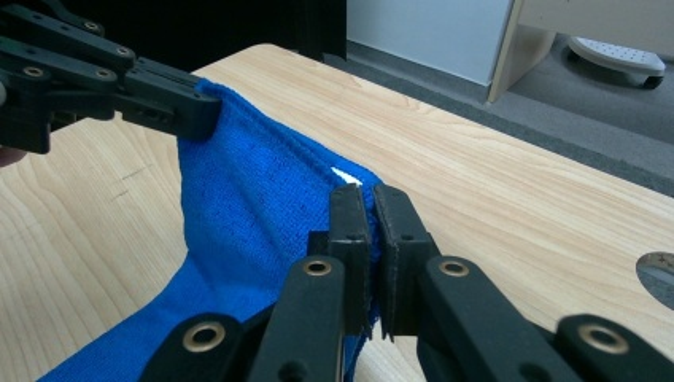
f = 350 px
[INFO] the small white tag @ 342,174 / the spot at pixel 657,26 distance: 52.7 inches
[INFO] the spot at pixel 398,147 / the spot at pixel 565,118 distance: 50.5 inches
[INFO] the spot at pixel 439,268 / the spot at pixel 439,164 distance: 10.6 inches
[INFO] the spot at pixel 461,161 / the spot at pixel 170,183 distance: 10.8 inches
[INFO] the small white tag @ 342,174 distance to camera: 4.4 inches
[INFO] the spot at pixel 461,161 z-depth: 12.7 inches
[INFO] farther item, the spot at pixel 657,26 vs the spot at pixel 170,183: the spot at pixel 657,26
